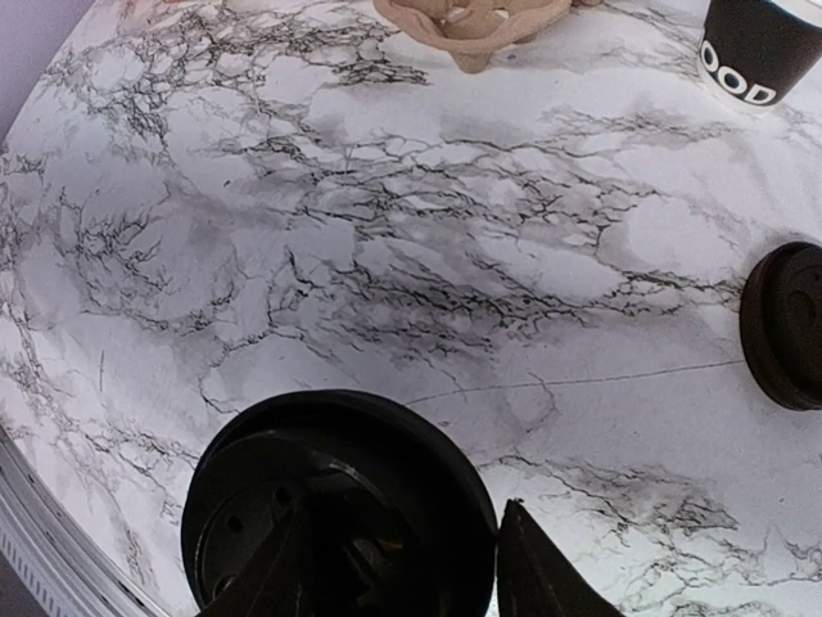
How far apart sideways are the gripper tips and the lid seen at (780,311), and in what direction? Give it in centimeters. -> 18.1 centimetres to the right
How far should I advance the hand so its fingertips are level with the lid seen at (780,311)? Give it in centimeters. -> About 7.8 centimetres
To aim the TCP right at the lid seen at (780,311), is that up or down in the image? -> Up
